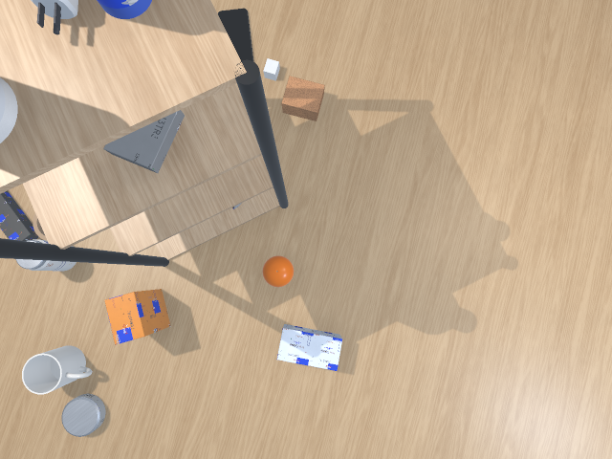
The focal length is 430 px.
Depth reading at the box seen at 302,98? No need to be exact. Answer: 100 cm
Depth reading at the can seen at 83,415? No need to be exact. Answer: 95 cm
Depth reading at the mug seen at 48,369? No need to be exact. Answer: 99 cm
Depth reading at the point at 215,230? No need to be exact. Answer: 102 cm
